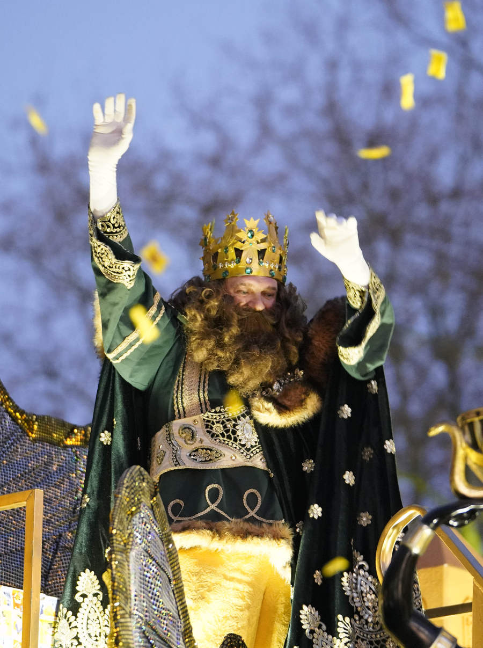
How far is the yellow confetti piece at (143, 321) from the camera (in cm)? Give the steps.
Endpoints: (132, 307), (153, 341)
Actual span ≈ 12.0 cm
Span in pixels = √((153 − 132)² + (341 − 307)²) = 40 px
Focal length ≈ 2040 px
Distance from the camera = focal length × actual span ÷ span in pixels = 2040 × 12.0 ÷ 40 = 612.0 cm
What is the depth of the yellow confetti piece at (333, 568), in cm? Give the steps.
Endpoints: (321, 572), (348, 561)
Actual span ≈ 8.4 cm
Span in pixels = √((348 − 321)² + (572 − 561)²) = 29 px
Distance from the camera = focal length × actual span ÷ span in pixels = 2040 × 8.4 ÷ 29 = 590.9 cm
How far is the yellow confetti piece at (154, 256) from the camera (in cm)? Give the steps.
Endpoints: (145, 245), (164, 271)
Actual span ≈ 19.7 cm
Span in pixels = √((164 − 145)² + (271 − 245)²) = 32 px
Distance from the camera = focal length × actual span ÷ span in pixels = 2040 × 19.7 ÷ 32 = 1255.9 cm
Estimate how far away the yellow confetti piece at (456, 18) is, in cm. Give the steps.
Endpoints: (454, 0), (454, 32)
Actual span ≈ 22.3 cm
Span in pixels = 32 − 0 = 32 px
Distance from the camera = focal length × actual span ÷ span in pixels = 2040 × 22.3 ÷ 32 = 1421.6 cm
